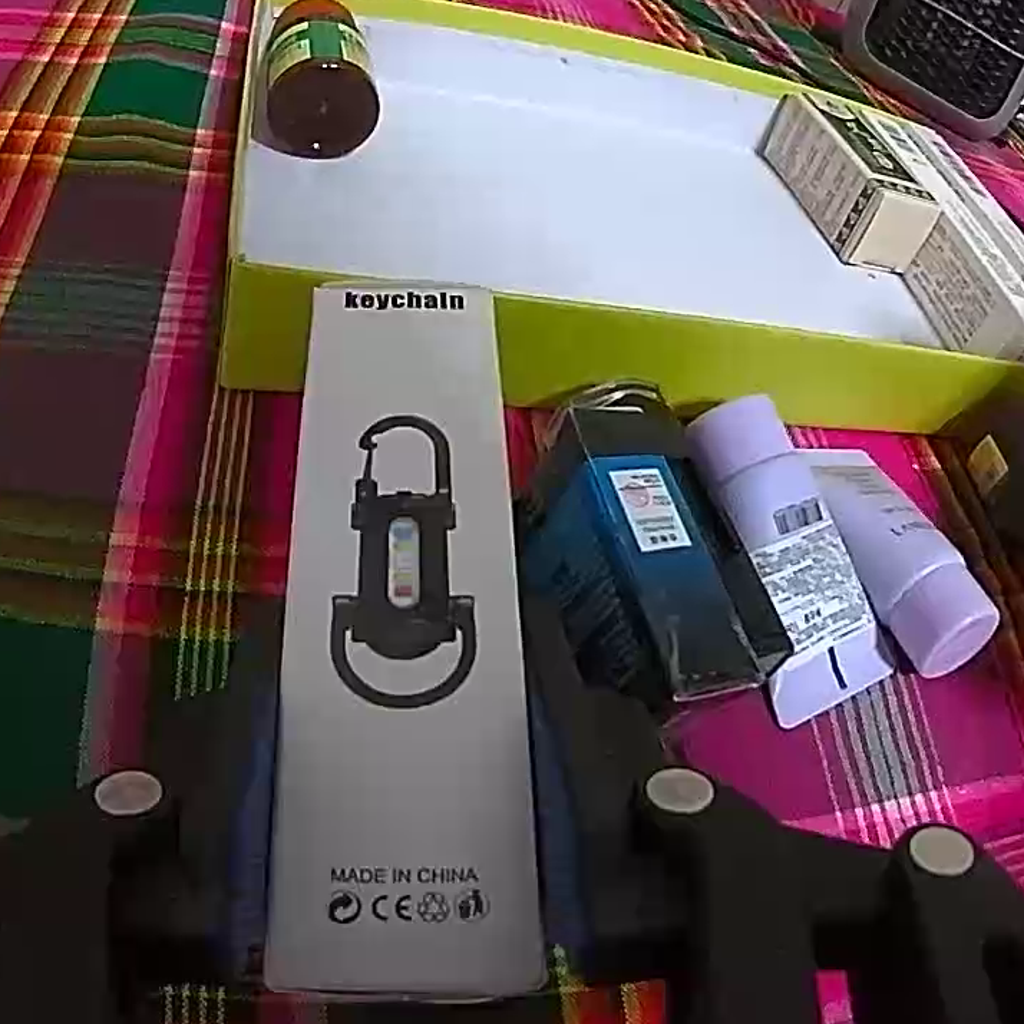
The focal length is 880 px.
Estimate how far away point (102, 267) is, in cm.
20.5
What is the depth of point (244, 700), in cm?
9.5
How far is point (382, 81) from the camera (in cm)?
28.4
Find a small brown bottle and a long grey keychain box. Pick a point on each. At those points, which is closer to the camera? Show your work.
Small brown bottle: at (320, 88), depth: about 23.1 cm
Long grey keychain box: at (399, 839), depth: about 8.9 cm
Depths: 8.9 < 23.1
Answer: long grey keychain box
